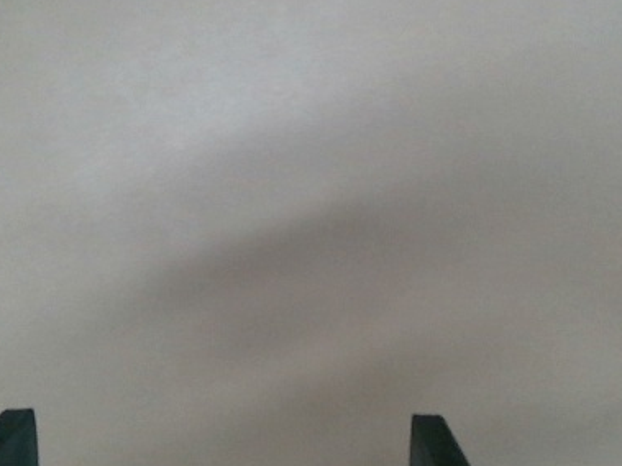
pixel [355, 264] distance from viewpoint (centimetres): 48.5
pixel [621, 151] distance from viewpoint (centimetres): 49.4
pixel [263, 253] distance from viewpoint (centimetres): 47.6
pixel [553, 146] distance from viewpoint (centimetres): 48.7
